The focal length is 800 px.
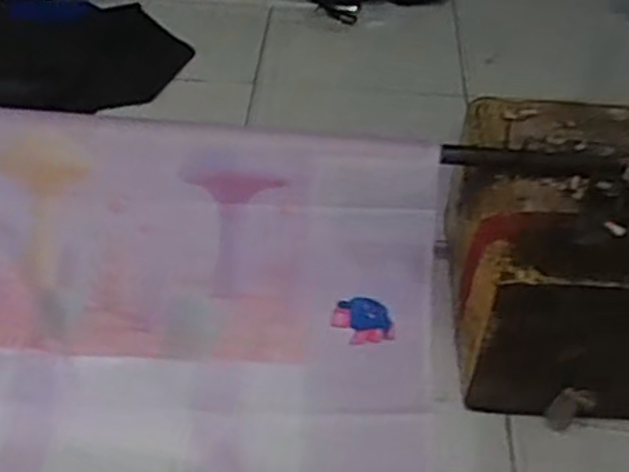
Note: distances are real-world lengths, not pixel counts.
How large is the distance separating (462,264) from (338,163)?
202 mm

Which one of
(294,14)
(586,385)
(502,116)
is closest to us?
(586,385)

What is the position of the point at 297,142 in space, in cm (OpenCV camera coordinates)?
(-2.1, -11.5, 99.4)

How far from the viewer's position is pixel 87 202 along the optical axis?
100.0cm

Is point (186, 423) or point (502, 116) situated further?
point (502, 116)

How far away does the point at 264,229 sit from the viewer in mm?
1007

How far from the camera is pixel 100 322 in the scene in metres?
1.001

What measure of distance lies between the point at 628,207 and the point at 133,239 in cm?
59.8

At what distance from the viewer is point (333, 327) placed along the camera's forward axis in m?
1.015

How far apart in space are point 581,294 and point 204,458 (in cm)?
46.3

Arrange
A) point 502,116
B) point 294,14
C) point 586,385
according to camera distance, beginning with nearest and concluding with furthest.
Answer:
point 586,385 < point 502,116 < point 294,14

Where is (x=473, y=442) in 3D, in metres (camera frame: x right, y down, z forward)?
(0.193, 0.250, 0.970)

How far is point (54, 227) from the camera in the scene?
1.001 m

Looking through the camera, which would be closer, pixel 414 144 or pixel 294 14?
pixel 414 144

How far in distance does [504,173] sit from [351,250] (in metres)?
0.213

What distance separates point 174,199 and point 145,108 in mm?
592

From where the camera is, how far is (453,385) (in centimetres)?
102.0

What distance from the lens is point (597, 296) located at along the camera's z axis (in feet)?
2.813

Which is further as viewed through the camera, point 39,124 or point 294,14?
point 294,14

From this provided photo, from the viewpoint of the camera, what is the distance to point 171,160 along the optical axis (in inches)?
38.86

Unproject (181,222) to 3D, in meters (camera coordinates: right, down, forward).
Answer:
(-0.167, -0.016, 1.010)

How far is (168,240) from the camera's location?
3.320 ft

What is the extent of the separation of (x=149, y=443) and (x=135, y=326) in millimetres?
149
